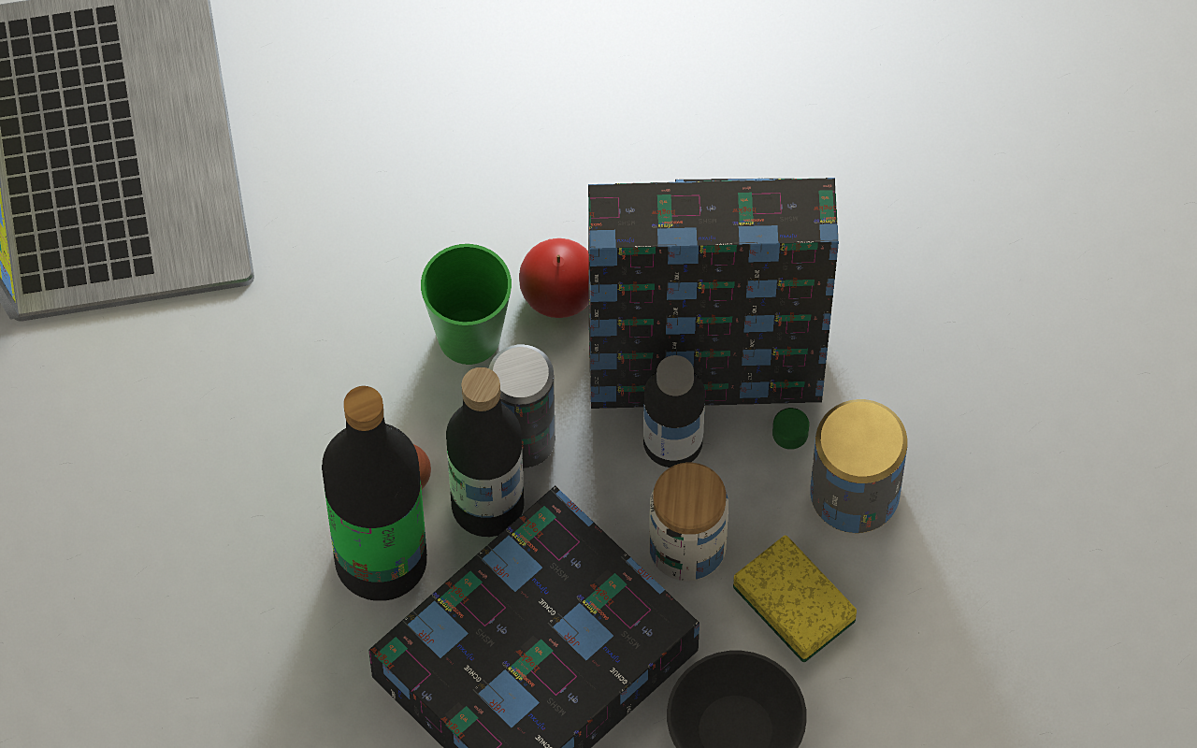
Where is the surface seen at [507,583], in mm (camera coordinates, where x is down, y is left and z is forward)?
(168, 73, 3620)

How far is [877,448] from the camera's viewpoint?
3.62 meters

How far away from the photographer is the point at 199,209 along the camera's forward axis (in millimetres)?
3821

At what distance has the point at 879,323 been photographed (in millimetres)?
3788

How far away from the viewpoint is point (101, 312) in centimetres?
379.3

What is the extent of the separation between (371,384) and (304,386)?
56mm

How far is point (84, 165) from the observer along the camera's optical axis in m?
3.84

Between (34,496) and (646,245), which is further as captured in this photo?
(34,496)

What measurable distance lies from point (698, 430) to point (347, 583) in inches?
12.29

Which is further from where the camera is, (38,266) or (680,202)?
(38,266)

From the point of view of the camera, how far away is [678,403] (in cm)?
363.6

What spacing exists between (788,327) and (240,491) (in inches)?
18.80

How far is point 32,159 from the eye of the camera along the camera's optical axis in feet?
12.60

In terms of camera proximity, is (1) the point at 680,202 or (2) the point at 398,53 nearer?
(1) the point at 680,202

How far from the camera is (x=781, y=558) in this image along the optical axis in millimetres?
3670

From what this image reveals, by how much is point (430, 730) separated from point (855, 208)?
23.38 inches

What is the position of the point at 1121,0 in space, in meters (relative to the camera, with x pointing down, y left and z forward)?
(-0.325, -0.454, 3.921)

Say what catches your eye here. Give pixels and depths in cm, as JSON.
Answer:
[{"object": "cylinder", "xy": [790, 428], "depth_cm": 372.4}, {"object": "bottle", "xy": [484, 458], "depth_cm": 357.2}]
